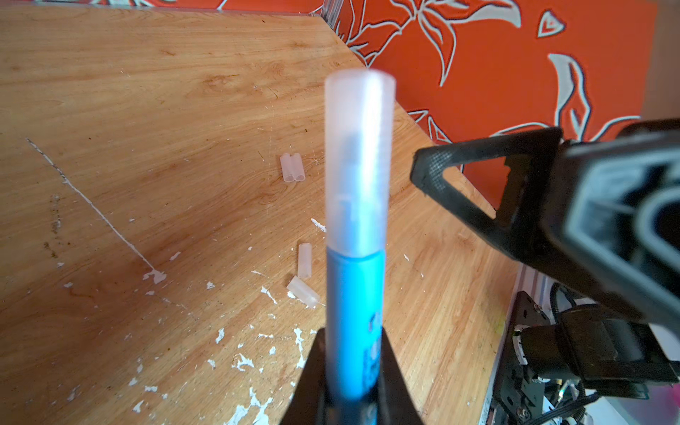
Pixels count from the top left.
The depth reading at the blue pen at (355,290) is 5.5 cm.
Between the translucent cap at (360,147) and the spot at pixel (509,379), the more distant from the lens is the spot at pixel (509,379).
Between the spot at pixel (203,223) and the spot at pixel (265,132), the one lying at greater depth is the spot at pixel (265,132).
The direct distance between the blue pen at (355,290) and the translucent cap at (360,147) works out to 3.0 cm.
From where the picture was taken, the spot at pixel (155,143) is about 27.7 cm away.
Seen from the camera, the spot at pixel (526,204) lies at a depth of 12.3 cm.
